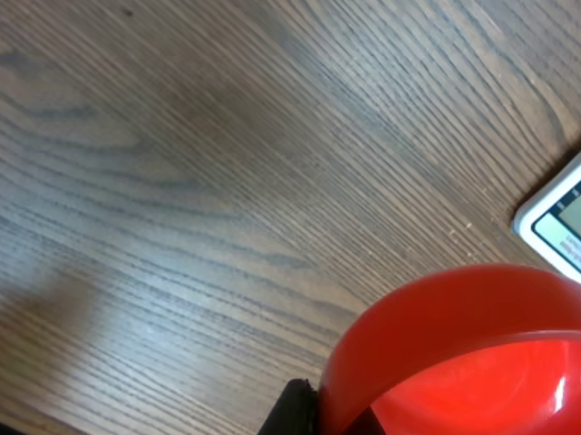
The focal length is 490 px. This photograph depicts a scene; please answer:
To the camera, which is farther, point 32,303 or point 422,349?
point 32,303

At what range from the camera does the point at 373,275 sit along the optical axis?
0.30 meters

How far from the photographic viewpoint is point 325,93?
0.26m

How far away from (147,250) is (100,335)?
0.06 meters

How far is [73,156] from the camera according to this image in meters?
0.26

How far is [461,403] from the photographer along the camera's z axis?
0.363ft

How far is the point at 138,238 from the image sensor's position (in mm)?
281

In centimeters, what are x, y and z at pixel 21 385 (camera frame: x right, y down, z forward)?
(-16.4, 10.4, 31.2)

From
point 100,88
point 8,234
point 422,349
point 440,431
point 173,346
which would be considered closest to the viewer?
point 422,349

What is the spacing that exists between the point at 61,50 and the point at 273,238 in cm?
14.1

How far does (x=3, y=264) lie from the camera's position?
0.927 feet

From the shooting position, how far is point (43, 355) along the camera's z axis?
0.30m

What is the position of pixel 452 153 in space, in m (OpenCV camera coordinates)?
(0.091, -0.036, 0.271)

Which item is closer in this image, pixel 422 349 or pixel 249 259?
pixel 422 349

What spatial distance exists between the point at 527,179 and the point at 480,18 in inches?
3.75

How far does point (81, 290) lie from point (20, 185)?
66 millimetres

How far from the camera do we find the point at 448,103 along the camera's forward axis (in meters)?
0.26

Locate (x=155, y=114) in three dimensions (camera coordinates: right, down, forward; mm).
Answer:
(-68, -52, 257)

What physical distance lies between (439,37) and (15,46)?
20.5cm

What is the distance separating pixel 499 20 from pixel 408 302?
218 mm

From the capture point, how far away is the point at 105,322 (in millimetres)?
299

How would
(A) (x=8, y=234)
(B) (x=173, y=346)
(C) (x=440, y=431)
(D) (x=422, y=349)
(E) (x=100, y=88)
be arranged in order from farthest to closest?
(B) (x=173, y=346) > (A) (x=8, y=234) > (E) (x=100, y=88) > (C) (x=440, y=431) > (D) (x=422, y=349)

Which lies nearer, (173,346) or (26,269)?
(26,269)
